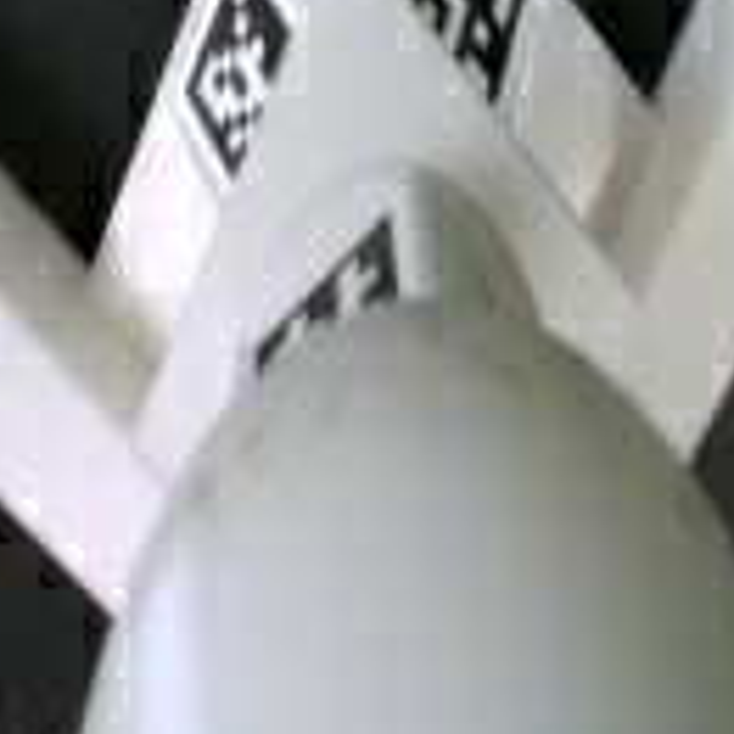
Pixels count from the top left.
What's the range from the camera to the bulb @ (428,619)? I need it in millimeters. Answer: 56 mm
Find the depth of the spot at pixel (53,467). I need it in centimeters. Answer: 16.9 cm
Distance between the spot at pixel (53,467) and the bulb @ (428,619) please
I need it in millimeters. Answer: 130 mm
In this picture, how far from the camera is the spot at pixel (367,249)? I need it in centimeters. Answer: 11.1 cm
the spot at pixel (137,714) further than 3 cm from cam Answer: yes
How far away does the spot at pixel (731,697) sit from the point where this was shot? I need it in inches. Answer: 2.4 in
